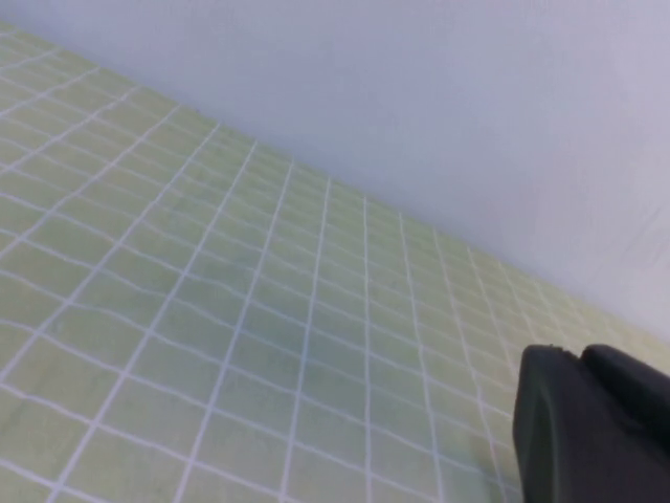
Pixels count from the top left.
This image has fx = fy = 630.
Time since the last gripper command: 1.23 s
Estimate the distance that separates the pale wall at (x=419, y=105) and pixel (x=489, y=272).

about 21.5 centimeters

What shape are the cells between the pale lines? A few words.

Four-sided, like squares or rectangles.

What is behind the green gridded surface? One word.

Wall

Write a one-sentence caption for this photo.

A tilted view of a green surface with a pale grid, a plain wall behind it and a dark object in the lower right corner.

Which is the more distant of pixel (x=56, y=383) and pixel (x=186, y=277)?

pixel (x=186, y=277)

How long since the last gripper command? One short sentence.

It has been 1.23 s since the last gripper command.

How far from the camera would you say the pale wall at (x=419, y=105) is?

about 73.4 centimeters

